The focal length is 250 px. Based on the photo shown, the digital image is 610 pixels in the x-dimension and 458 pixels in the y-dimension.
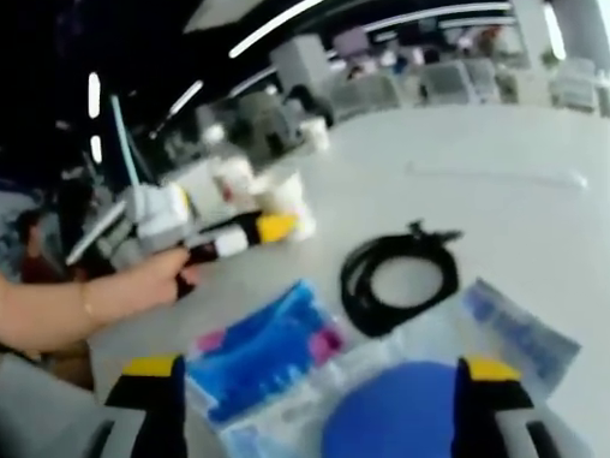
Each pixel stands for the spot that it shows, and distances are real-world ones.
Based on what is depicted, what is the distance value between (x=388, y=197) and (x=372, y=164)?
14.9 centimetres

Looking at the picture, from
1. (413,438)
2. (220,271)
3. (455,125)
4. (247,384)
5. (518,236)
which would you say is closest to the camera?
(413,438)

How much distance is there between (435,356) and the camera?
13.0 cm

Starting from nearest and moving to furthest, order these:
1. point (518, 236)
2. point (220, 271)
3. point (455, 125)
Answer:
point (518, 236)
point (220, 271)
point (455, 125)

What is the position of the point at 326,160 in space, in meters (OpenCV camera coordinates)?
(0.049, -0.162, 0.587)

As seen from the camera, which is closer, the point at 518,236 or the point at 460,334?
the point at 460,334

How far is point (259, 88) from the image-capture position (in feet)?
15.283

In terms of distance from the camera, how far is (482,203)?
249mm

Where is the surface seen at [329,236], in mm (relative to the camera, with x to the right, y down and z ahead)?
(30, 9, 314)

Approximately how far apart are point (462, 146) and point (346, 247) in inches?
13.03

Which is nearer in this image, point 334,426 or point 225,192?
point 334,426

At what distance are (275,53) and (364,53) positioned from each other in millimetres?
2480

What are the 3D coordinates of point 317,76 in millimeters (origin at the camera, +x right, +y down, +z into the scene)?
(218, -3032, 4415)

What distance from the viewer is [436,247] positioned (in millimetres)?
207

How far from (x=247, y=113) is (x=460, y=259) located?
534.6 centimetres

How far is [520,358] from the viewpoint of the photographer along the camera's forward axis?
96 mm

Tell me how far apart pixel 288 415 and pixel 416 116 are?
826 millimetres

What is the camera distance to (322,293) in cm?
23.5

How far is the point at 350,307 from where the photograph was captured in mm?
200

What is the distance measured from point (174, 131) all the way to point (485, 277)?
215.12 inches

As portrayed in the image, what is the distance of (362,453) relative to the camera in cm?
9.5

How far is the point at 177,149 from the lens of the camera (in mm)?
4517
